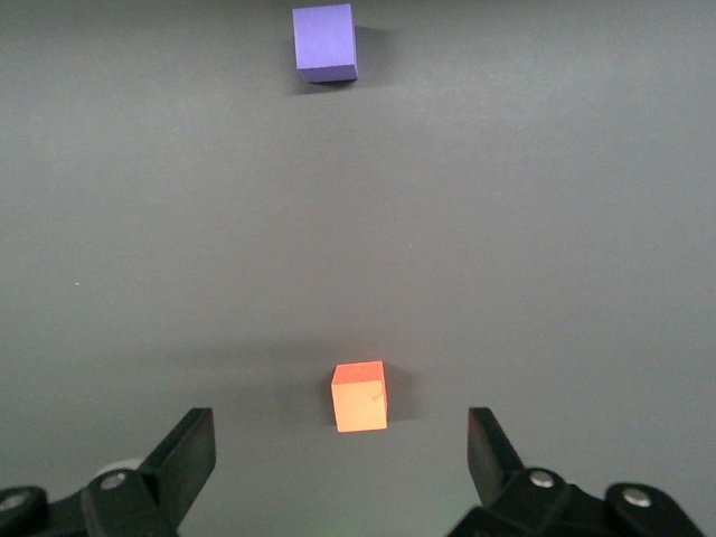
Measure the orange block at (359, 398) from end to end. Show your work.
Real size ≈ 8.0 cm
Edges: (356, 364), (362, 429)
Size in the image = √((362 - 356)² + (429 - 364)²) = 65 px
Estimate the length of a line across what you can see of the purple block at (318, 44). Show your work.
Real size ≈ 6.2 cm
Edges: (296, 46), (355, 41)
Size in the image = √((355 - 296)² + (46 - 41)²) = 59 px
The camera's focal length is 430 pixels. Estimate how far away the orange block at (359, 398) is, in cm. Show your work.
Depth = focal length · real size / size in the image = 430 · 8.0 / 65 = 52.9 cm
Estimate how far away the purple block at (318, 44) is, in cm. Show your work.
Depth = focal length · real size / size in the image = 430 · 6.2 / 59 = 45.2 cm
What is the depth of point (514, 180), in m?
0.516
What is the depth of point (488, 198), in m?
0.521
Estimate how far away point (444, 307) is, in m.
0.547
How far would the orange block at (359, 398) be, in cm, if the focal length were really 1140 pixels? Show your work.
Depth = focal length · real size / size in the image = 1140 · 8.0 / 65 = 140.3 cm
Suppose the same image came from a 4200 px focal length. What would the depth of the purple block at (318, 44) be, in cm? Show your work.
Depth = focal length · real size / size in the image = 4200 · 6.2 / 59 = 441.4 cm
